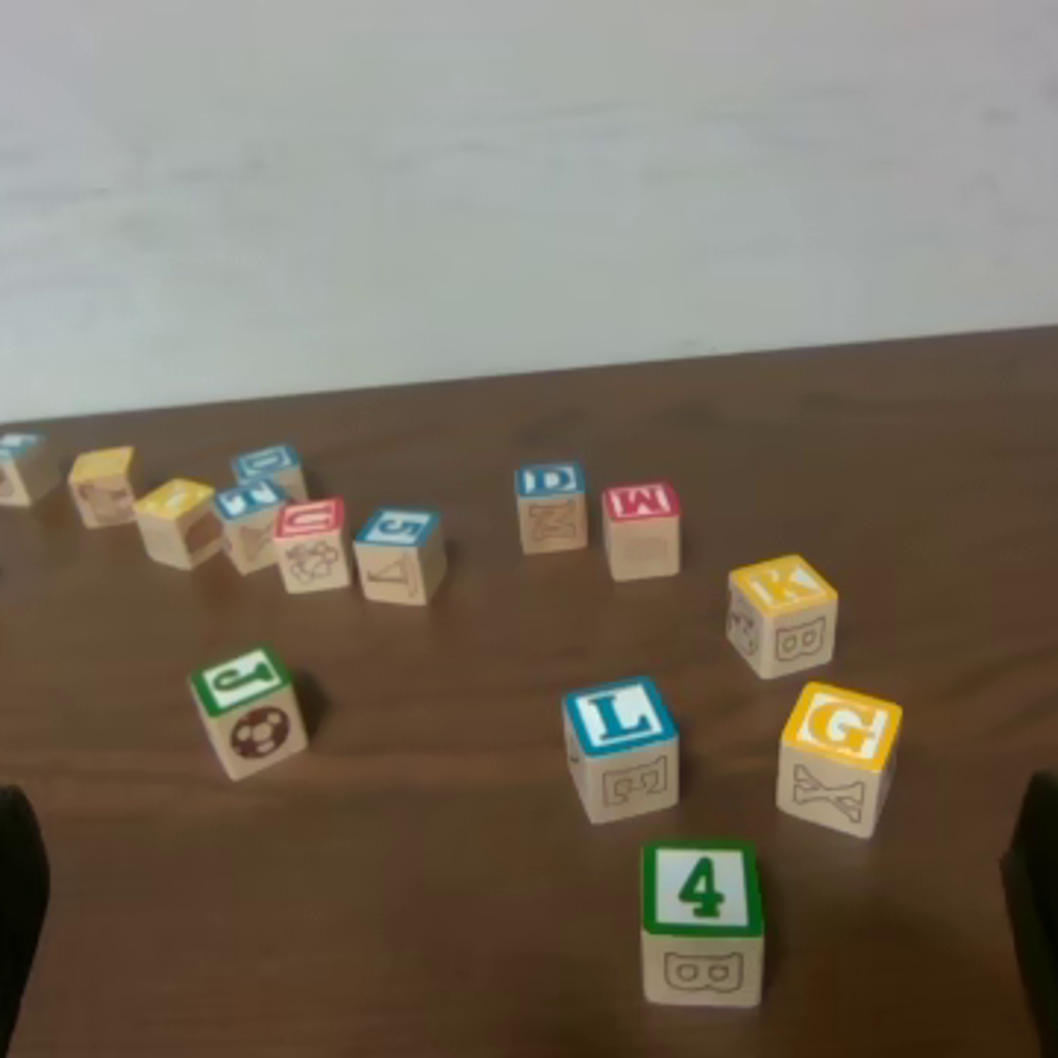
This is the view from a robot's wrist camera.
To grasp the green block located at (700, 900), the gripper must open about 1.2 in.
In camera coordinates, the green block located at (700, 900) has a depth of 9.6 in.
